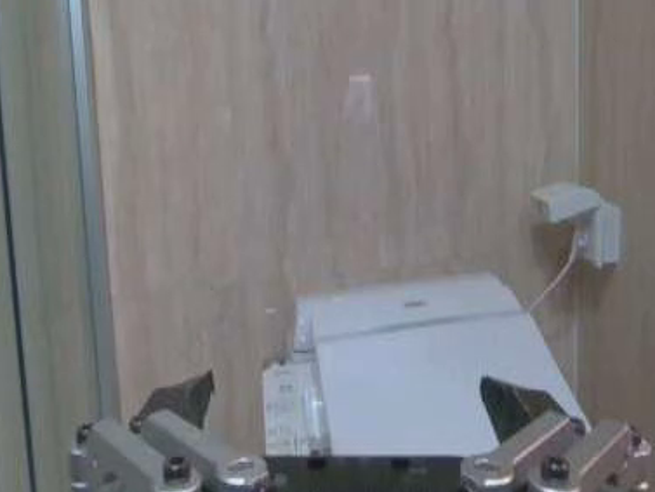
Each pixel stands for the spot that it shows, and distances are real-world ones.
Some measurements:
**Question:** How far would I have to move to get from the point at 631,146 to the point at 179,331 in a straight line?
**Answer:** roughly 94.2 cm

**Question:** How far would I have to move to get from the point at 240,160 to the point at 108,65 in a straight line?
**Answer:** roughly 28.9 cm

**Question:** How far would I have to move to get from the point at 480,152 to the point at 622,98 in a straight line?
**Answer:** roughly 28.8 cm

**Question:** Tell me how far into the scene the point at 622,98 sits, measured from the camera.
**Answer:** roughly 110.5 cm

